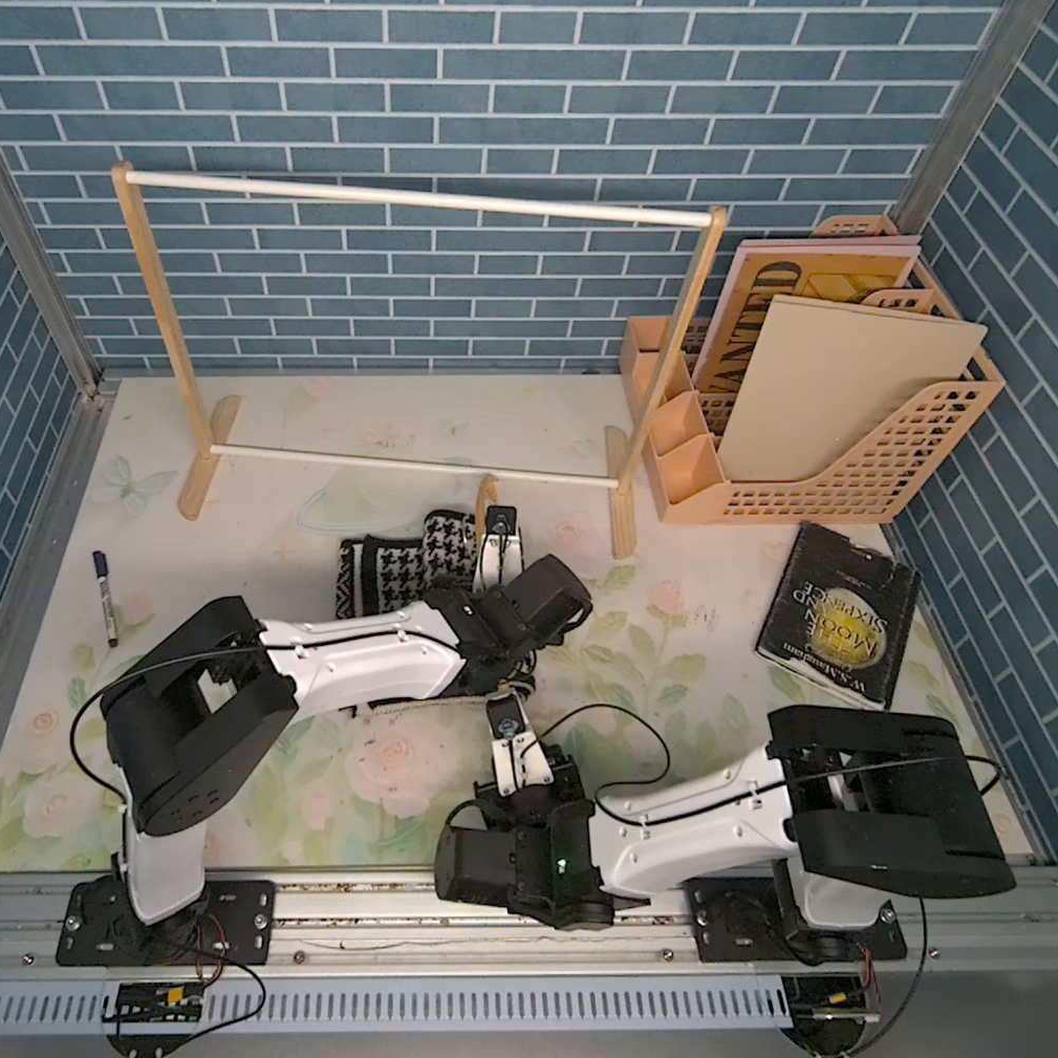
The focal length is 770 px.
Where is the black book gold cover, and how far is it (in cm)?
(840, 611), 95.7 cm
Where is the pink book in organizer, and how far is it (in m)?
(761, 271), 0.969 m
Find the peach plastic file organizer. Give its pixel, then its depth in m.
(830, 393), 0.954 m
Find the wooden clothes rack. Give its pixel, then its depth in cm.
(214, 433), 112.0 cm
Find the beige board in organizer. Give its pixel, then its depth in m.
(827, 366), 0.928 m
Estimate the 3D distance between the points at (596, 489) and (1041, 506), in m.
0.494
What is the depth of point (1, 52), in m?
0.885
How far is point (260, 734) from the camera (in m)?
0.459
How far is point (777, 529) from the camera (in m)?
1.048
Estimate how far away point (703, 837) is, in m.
0.505
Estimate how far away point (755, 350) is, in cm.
93.1
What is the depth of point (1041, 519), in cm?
83.3
